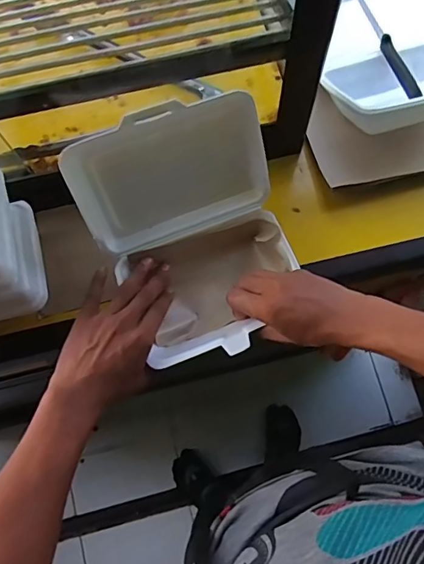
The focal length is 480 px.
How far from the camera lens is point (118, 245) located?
51.2 centimetres

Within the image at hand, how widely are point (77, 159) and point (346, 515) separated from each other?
38.1 centimetres

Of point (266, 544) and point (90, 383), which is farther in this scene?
point (90, 383)

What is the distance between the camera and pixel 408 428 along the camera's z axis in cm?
126.3

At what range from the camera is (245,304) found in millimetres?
461

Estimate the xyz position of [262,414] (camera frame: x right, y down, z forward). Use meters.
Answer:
(0.136, 0.360, 1.291)

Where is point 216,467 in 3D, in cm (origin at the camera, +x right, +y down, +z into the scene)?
(1.3, 48.8, 125.1)

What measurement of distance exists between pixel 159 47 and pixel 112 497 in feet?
3.622

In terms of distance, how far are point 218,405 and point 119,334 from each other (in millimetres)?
875

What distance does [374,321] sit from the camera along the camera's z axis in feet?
1.377

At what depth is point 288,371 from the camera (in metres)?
1.306

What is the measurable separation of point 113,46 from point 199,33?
0.107m

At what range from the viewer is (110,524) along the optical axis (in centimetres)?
124.3

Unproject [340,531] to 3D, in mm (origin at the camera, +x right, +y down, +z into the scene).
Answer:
(85, 167, 316)

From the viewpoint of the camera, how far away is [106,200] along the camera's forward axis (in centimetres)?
49.4

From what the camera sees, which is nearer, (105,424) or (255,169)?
(255,169)

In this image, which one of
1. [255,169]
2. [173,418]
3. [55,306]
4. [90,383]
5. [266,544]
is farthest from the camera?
[173,418]

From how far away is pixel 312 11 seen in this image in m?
0.376

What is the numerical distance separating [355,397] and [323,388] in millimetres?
91

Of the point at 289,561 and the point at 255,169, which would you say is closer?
the point at 289,561

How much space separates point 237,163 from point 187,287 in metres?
0.146

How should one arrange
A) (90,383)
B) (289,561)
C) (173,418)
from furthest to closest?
(173,418), (90,383), (289,561)

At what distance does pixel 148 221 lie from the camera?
52.1cm
